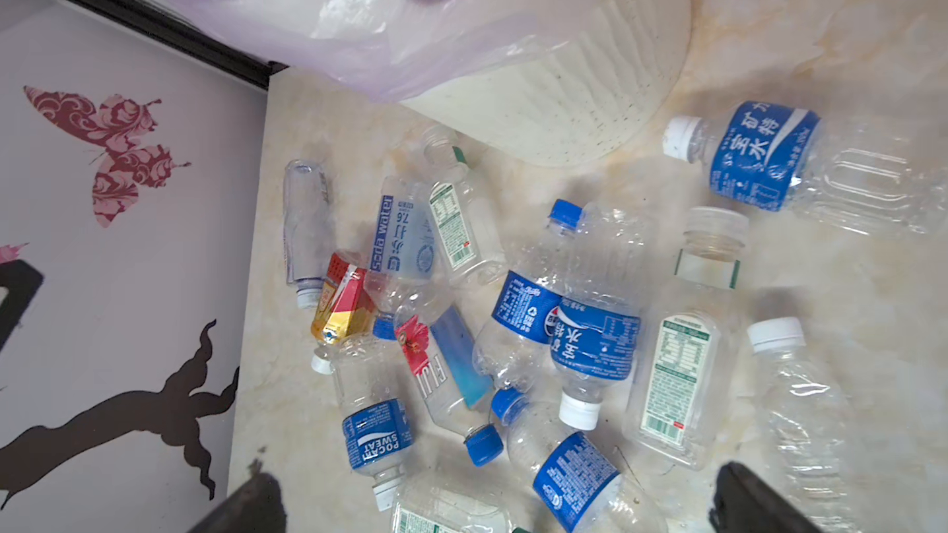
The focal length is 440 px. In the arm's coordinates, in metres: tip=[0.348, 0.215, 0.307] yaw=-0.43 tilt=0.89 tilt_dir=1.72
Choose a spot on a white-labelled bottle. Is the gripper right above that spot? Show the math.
White-labelled bottle: at (689, 346)
Going straight down, the gripper lands at: (695, 398)
Offset right in the image ≈ 0.000 m
Offset up in the image ≈ 0.030 m
Image right, in the arm's axes = (cos(yaw), sin(yaw)) = (cos(-0.43), sin(-0.43)) = (0.909, -0.417)
Image up, in the arm's axes = (-sin(yaw), cos(yaw)) = (0.417, 0.909)
Move = offset right × image right + offset up × image up = 0.000 × (0.909, -0.417) + 0.030 × (0.417, 0.909) = (0.013, 0.027) m
Goal = tip + move = (0.348, 0.215) + (0.013, 0.027) = (0.361, 0.242) m
Length of the move = √(0.013² + 0.027²) = 0.030 m
Lined up (within 0.02 m)? 0.030 ≥ 0.02, so no
